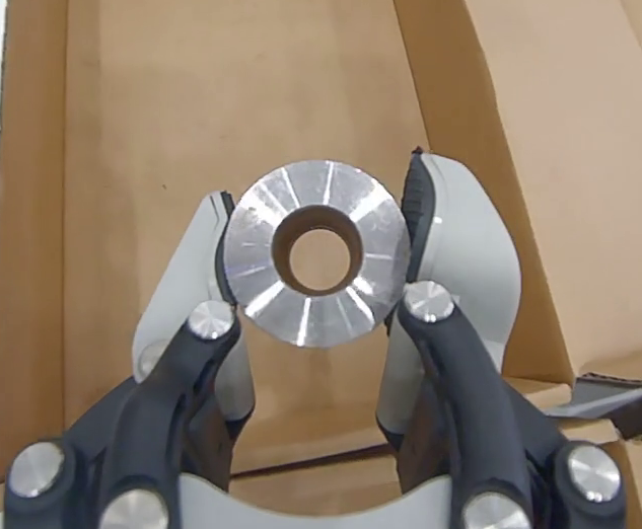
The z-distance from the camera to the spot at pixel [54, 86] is 24.3 cm.
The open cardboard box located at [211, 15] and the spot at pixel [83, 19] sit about 7.3 cm from each other.
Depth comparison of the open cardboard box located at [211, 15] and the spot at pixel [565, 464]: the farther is the open cardboard box located at [211, 15].
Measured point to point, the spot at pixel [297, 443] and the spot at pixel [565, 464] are 11.9 cm apart.
